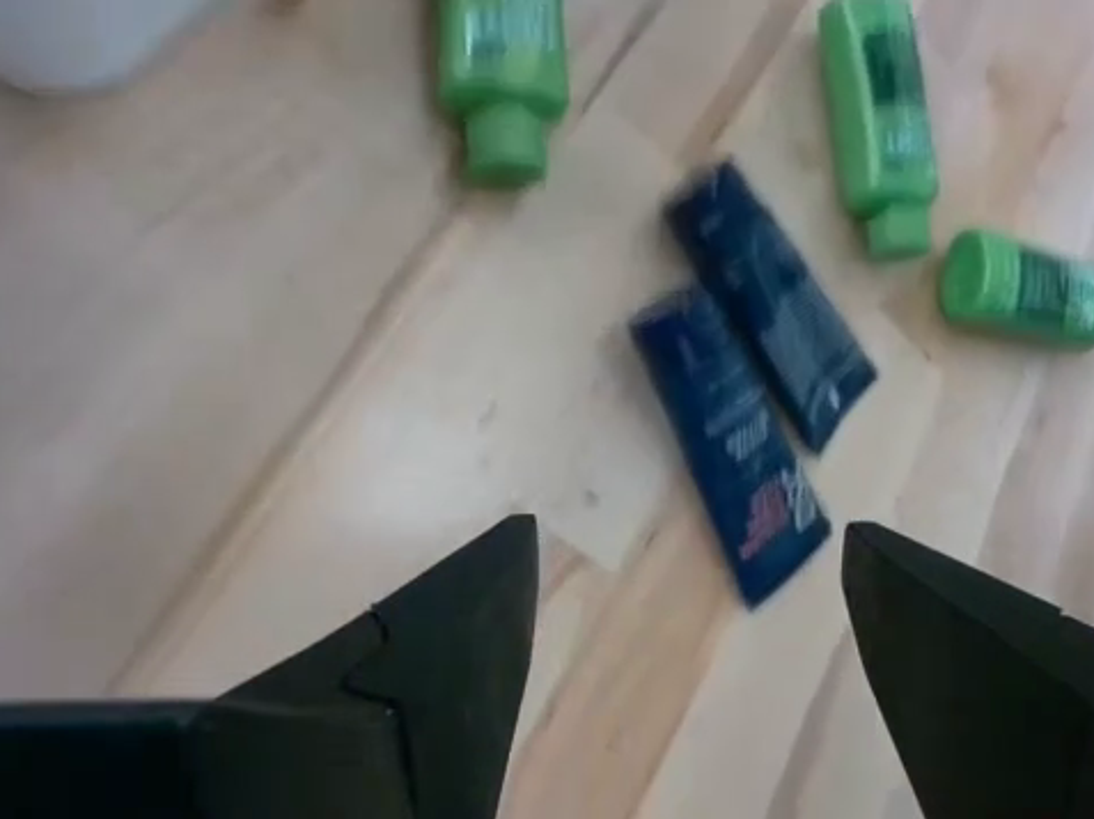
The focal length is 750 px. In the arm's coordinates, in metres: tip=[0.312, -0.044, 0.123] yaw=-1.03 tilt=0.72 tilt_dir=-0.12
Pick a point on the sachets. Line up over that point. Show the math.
Sachets: at (732, 448)
Where the gripper would land: (467, 559)
Gap right in the picture ≈ 0.075 m
Gap up in the picture ≈ 0.034 m
Picture right, in the arm's axes = (cos(yaw), sin(yaw)) = (cos(-1.03), sin(-1.03)) = (0.515, -0.857)
Picture up, in the arm's axes = (-sin(yaw), cos(yaw)) = (0.857, 0.515)
Move = gap right * picture right + gap up * picture up = 0.075 * (0.515, -0.857) + 0.034 * (0.857, 0.515) = (0.068, -0.047) m
Goal = tip + move = (0.312, -0.044) + (0.068, -0.047) = (0.380, -0.091) m
Distance to move = sqrt(0.068^2 + (-0.047)^2) = 0.083 m
Lined up already (within 0.02 m)? 0.083 >= 0.02, so no
